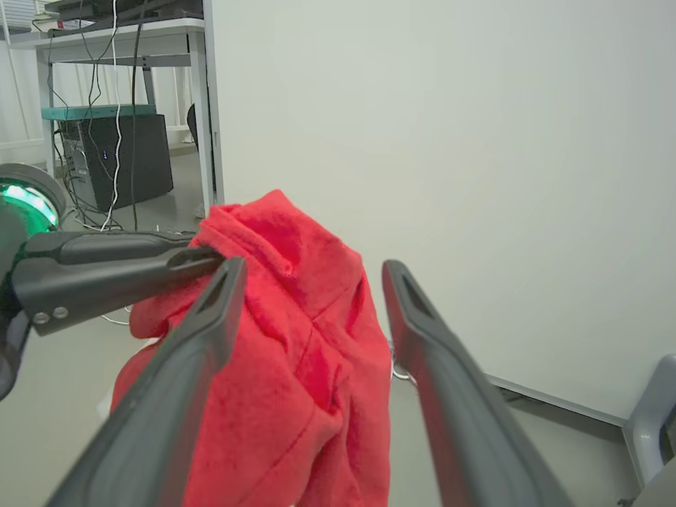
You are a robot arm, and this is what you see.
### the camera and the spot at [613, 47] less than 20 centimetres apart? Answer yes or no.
no

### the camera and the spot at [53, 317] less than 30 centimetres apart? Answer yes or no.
yes

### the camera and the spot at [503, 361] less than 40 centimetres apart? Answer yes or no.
no

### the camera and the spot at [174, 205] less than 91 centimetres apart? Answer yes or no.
no

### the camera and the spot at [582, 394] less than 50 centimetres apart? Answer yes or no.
no

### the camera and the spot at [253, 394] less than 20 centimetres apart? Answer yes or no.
yes

